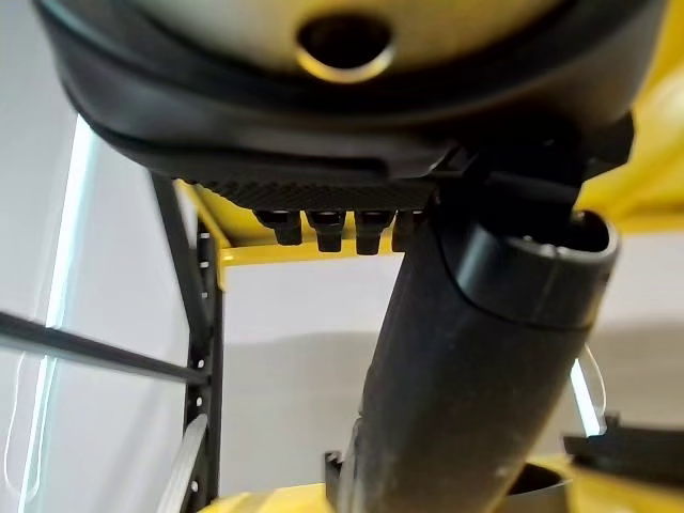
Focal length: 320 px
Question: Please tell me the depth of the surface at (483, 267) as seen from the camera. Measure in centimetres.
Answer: 6.2 centimetres.

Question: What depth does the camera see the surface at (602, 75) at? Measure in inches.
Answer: 1.8 inches.

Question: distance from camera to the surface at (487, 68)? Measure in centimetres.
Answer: 4.7 centimetres.

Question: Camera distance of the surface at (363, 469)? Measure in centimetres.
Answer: 9.7 centimetres.

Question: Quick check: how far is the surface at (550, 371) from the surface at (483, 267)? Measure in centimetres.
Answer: 2.8 centimetres.

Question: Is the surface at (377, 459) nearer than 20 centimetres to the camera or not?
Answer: Yep.

